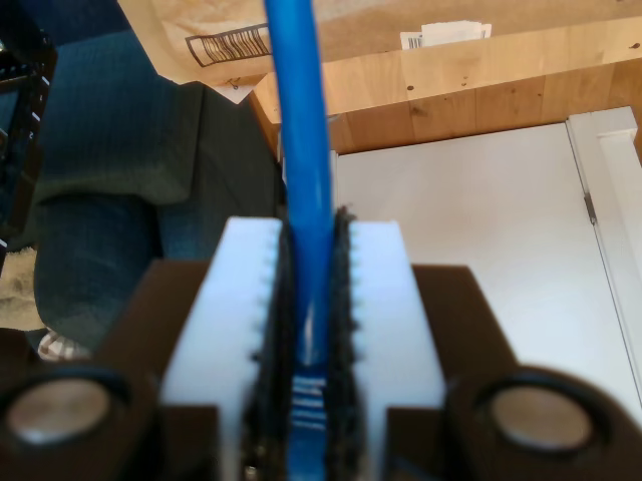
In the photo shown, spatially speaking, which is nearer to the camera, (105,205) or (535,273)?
(105,205)

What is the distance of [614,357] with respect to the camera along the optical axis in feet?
5.652

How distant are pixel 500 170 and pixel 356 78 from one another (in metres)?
1.576

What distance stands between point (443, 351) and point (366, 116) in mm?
2225

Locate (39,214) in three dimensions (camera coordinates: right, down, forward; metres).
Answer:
(-0.546, -0.045, 1.165)

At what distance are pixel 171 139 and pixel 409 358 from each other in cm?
118.1

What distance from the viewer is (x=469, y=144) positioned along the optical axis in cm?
226.3

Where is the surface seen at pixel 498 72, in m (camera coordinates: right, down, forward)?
(0.201, -0.197, 0.728)

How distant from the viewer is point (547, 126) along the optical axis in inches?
88.01

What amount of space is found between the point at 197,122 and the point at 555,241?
1.219m

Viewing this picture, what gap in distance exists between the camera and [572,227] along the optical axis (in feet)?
6.523

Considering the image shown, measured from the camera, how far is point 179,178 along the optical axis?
120.7 centimetres

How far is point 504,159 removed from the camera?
86.50 inches

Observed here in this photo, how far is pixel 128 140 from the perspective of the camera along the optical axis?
116.3cm

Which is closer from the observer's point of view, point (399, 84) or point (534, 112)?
point (399, 84)

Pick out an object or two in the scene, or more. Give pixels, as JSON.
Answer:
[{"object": "cable", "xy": [302, 150]}]

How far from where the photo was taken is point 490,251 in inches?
78.28
